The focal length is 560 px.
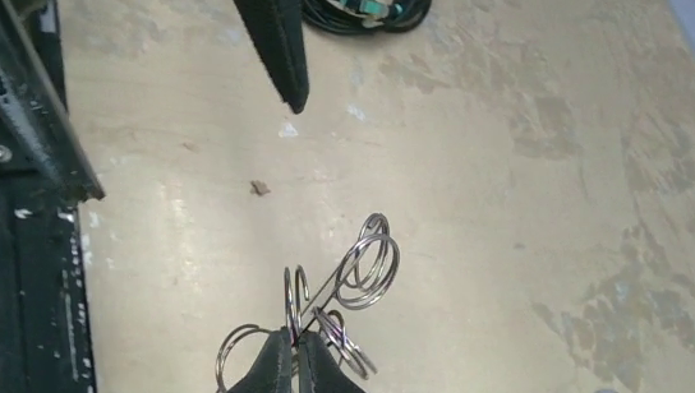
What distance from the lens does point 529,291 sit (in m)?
0.501

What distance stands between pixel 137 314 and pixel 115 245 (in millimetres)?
56

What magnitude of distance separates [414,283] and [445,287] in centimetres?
2.8

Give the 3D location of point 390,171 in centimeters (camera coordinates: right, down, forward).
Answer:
(3.7, -2.2, 50.7)

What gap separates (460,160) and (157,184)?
0.278m

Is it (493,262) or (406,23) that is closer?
(493,262)

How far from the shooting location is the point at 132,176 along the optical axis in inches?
17.02

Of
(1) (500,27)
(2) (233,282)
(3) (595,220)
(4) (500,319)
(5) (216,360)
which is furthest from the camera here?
(1) (500,27)

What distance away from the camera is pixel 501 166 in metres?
0.548

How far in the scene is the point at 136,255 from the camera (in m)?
0.409

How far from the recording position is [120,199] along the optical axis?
42.2 centimetres

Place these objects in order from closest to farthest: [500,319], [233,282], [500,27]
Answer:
1. [233,282]
2. [500,319]
3. [500,27]

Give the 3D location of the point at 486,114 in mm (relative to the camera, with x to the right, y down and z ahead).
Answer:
(136, -81, 568)

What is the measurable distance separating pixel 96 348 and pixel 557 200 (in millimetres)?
431

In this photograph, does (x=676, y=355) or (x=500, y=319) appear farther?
(x=676, y=355)

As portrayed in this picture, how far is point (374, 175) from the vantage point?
500 millimetres

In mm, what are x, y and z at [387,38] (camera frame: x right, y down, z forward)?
(39, -157, 569)

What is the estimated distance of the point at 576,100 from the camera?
0.614 metres

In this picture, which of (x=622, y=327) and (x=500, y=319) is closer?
(x=500, y=319)

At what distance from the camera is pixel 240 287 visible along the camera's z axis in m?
0.423

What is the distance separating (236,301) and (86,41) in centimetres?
26.1

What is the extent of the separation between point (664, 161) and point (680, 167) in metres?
0.019

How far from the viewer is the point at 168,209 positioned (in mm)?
430
